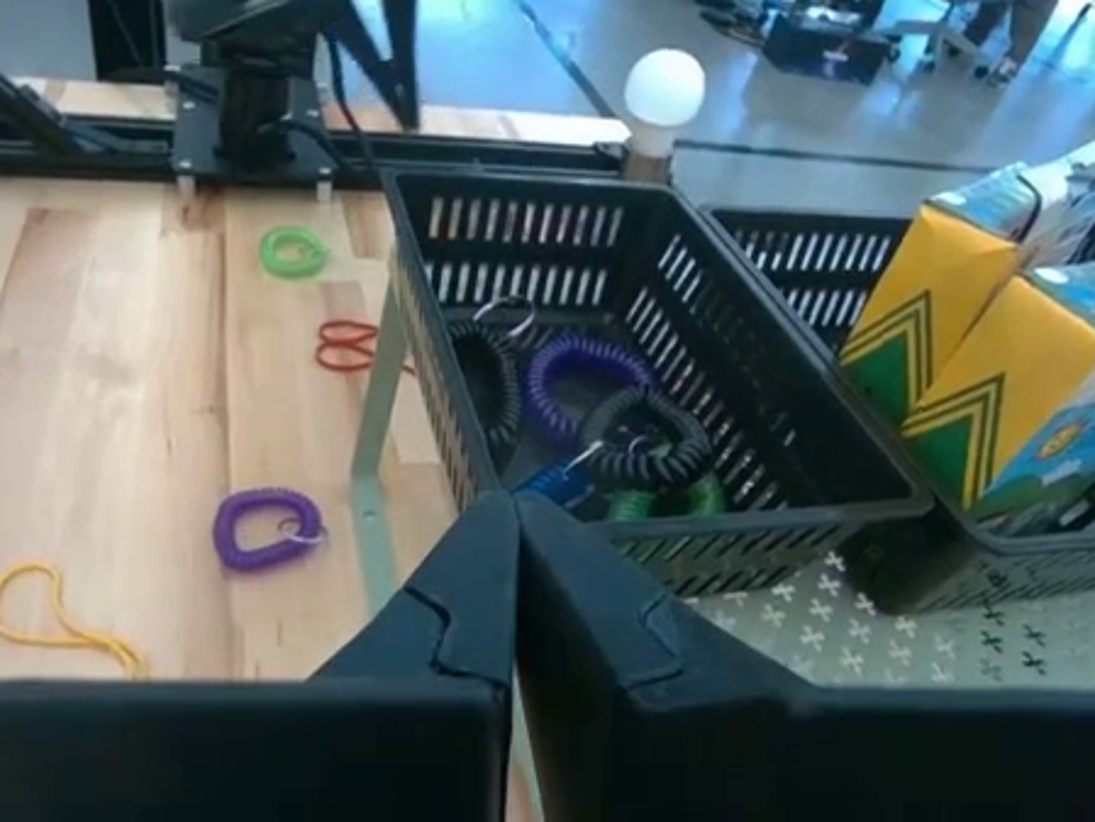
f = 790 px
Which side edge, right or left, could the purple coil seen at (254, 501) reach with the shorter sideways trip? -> left
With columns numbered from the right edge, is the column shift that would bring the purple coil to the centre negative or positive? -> negative
